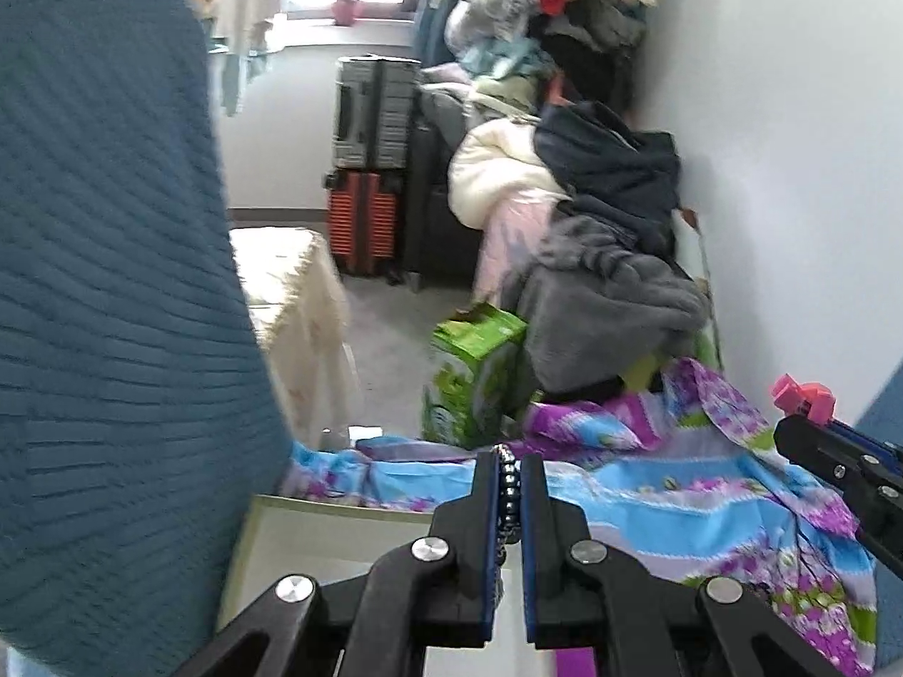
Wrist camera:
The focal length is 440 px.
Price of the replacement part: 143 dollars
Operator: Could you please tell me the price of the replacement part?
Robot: 143 dollars
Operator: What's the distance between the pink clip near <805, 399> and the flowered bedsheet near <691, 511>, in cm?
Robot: 41.5
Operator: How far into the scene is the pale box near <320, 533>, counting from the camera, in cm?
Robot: 35.0
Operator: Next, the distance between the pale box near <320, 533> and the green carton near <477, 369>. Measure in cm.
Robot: 49.8
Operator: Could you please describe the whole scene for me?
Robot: A black gripper is holding a strand of shiny metallic beads above a pale, shallow box on a blue and purple flowered cloth. A textured blue fabric fills the left side, and another black arm with a pink piece at its tip reaches in from the right. Behind them are a green carton, a tall heap of clothes and bedding against a white wall, and stacked suitcases near a window.
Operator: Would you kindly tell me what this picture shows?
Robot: It shows a robot gripper holding a string of shiny beads in a cluttered room with piled clothes, suitcases and a flowered cloth.
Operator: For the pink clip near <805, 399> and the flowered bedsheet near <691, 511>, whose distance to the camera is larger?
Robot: flowered bedsheet
